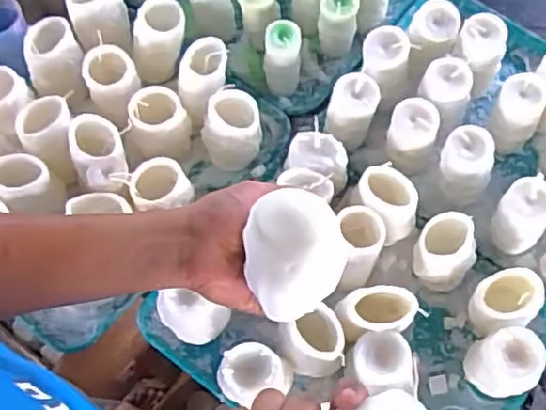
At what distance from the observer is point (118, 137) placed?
80.4cm

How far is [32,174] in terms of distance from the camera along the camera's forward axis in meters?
0.782

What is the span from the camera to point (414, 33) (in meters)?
0.857

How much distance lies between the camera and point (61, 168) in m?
0.791

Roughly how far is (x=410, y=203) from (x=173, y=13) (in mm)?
398

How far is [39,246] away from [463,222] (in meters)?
0.471

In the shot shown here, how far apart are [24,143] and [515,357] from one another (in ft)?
2.017

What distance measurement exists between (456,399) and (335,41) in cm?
51.2

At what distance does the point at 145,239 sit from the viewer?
48.3cm

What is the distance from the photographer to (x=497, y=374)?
668 mm

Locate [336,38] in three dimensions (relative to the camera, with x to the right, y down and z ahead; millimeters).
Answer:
(91, -226, 915)

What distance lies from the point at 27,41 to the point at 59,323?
360 mm

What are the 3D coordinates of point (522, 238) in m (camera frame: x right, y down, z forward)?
(0.301, 0.042, 0.757)

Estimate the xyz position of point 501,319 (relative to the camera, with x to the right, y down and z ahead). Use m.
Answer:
(0.250, 0.125, 0.676)

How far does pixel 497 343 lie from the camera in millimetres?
661

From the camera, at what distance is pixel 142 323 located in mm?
782

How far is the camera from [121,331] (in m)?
1.099
